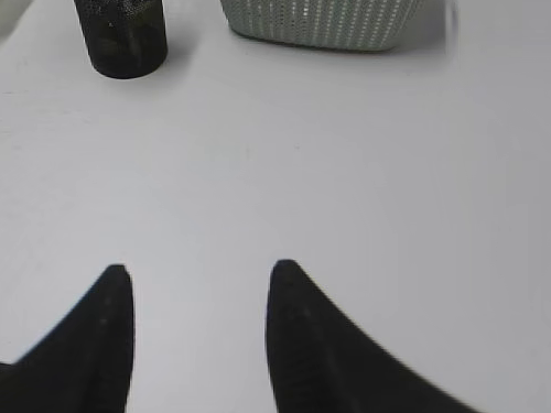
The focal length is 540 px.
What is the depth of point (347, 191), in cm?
40.5
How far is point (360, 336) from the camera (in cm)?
8.9
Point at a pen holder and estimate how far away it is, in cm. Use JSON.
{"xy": [120, 12], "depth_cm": 45.4}
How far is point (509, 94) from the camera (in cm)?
46.0
